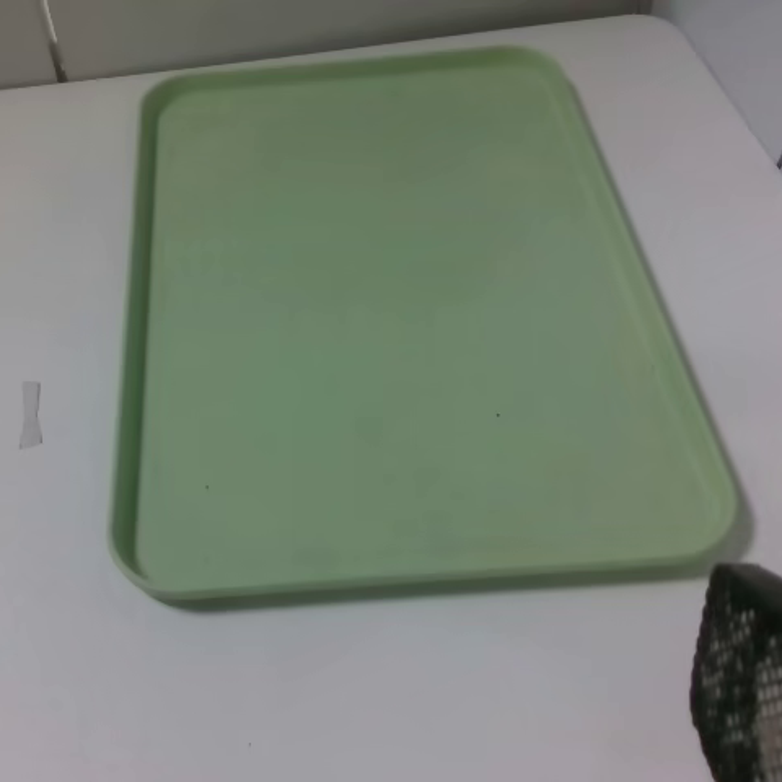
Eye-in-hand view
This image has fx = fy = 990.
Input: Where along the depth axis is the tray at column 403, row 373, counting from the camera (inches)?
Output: Estimated at 19.6 in.
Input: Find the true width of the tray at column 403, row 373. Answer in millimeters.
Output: Just about 273 mm.
